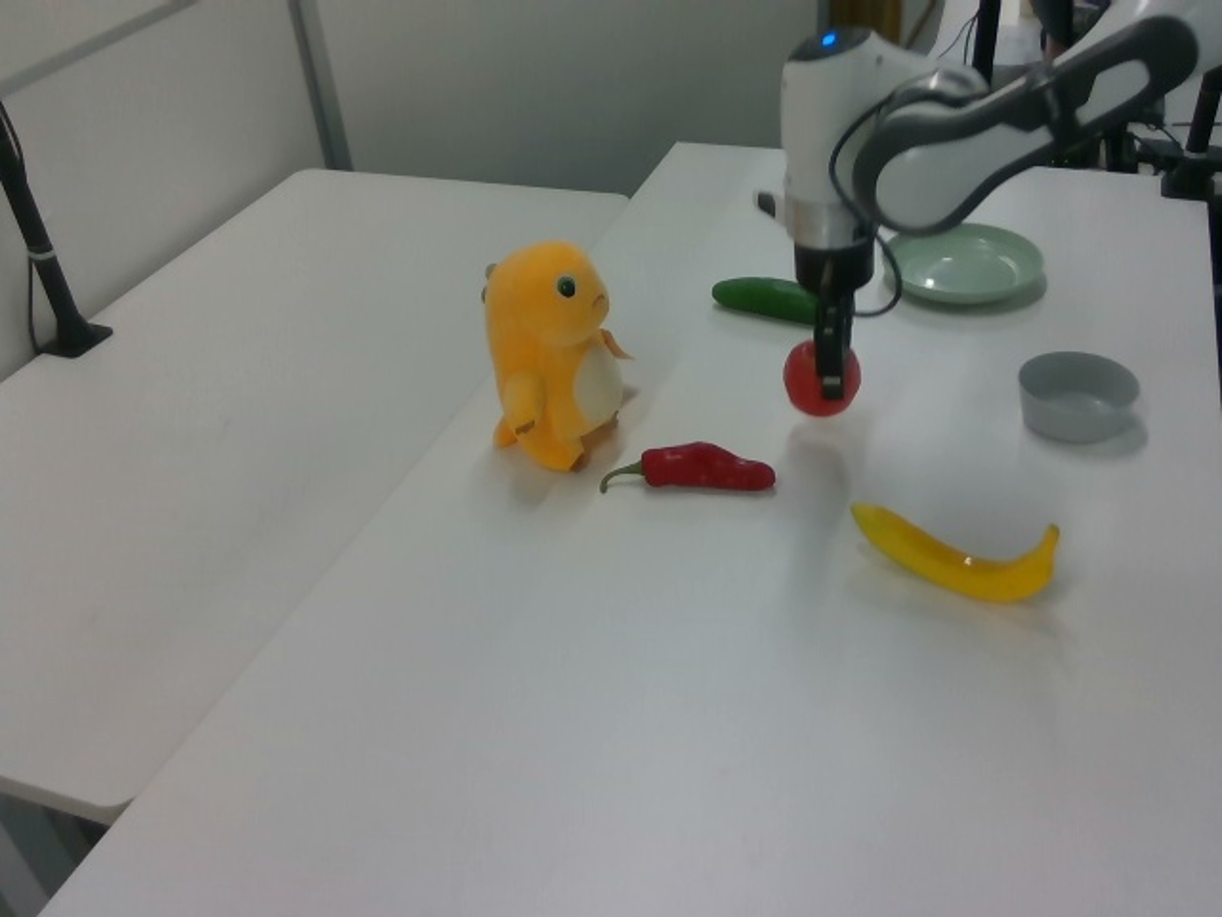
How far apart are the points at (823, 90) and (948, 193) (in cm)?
14.7
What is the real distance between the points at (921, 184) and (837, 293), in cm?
20.4
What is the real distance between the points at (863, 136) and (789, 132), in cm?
6.4
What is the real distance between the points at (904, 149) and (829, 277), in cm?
20.2
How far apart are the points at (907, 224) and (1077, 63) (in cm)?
16.6
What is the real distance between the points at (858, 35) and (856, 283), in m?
0.23
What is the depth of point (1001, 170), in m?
0.90
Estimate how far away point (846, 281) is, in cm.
109.0
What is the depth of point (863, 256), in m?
1.08
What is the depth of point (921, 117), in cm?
90.8
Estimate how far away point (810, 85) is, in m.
0.97
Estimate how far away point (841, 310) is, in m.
1.11
